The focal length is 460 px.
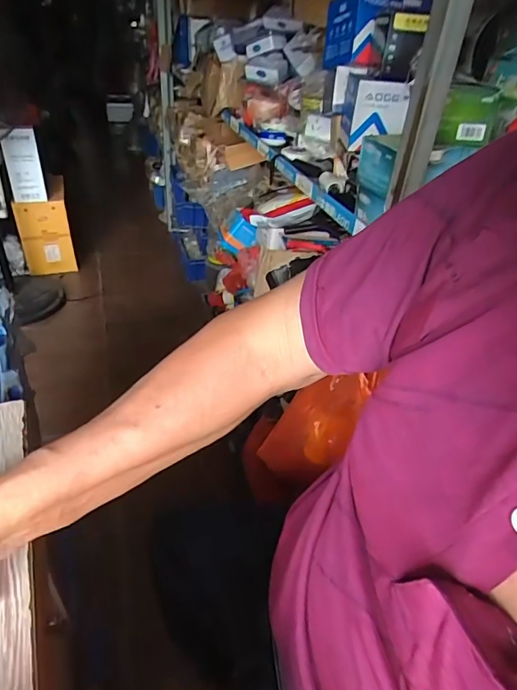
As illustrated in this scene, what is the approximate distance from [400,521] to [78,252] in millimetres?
2297

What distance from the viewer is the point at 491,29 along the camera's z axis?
73.9 cm

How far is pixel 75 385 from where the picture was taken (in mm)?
1567

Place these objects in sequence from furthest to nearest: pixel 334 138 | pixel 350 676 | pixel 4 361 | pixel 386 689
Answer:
pixel 334 138 > pixel 4 361 > pixel 350 676 > pixel 386 689

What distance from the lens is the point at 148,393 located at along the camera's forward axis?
342 millimetres

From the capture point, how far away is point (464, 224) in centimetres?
24.3

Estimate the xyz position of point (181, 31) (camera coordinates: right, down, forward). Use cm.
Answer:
(-33.5, -136.8, 200.6)

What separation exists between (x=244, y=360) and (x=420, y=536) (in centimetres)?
17.4

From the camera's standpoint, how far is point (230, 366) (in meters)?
0.357

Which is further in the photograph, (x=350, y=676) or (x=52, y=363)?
(x=52, y=363)

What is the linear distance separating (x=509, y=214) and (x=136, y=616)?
115.5 centimetres

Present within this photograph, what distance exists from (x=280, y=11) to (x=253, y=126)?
0.411 m

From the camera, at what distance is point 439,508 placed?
0.237 meters

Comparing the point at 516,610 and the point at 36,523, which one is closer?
the point at 516,610

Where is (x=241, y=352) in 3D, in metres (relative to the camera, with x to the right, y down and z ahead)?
(-0.013, 0.006, 0.358)

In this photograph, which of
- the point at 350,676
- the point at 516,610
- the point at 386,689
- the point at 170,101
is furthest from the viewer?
the point at 170,101

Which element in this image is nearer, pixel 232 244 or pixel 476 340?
pixel 476 340

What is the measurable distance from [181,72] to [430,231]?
6.465 feet

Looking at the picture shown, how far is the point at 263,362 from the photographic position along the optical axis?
1.184ft

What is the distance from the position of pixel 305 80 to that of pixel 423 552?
1.195 metres

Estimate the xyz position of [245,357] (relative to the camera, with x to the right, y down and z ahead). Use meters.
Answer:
(-0.010, 0.010, 0.359)

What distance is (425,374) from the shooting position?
0.842ft

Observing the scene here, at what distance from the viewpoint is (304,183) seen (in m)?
0.875
